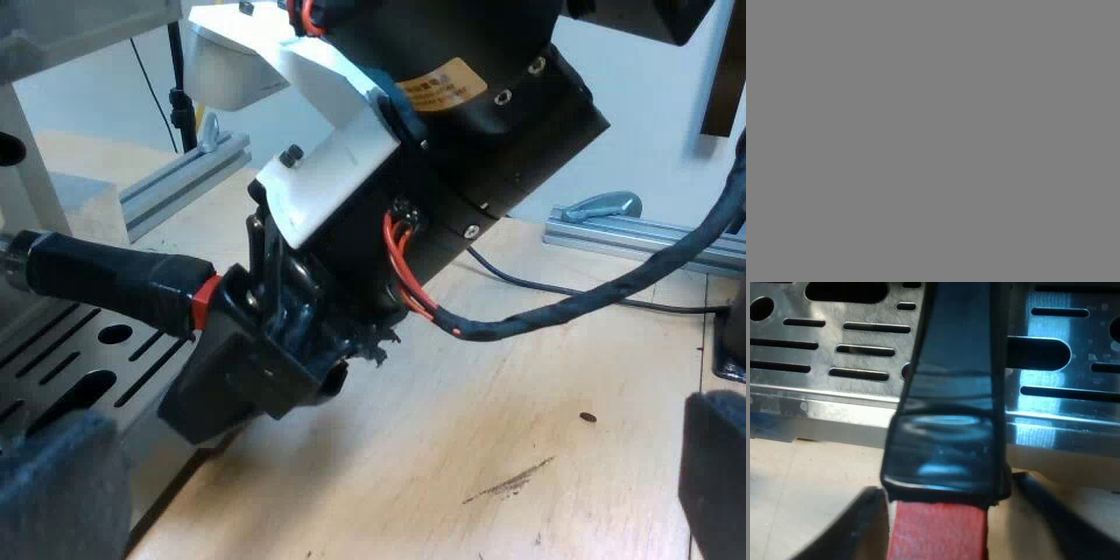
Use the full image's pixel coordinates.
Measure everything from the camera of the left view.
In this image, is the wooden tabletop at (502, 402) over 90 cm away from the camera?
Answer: no
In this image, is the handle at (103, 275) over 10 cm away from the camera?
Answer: yes
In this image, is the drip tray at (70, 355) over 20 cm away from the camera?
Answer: yes
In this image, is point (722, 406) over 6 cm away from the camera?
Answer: yes
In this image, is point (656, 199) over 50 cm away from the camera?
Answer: yes
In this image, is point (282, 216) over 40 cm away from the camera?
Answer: no
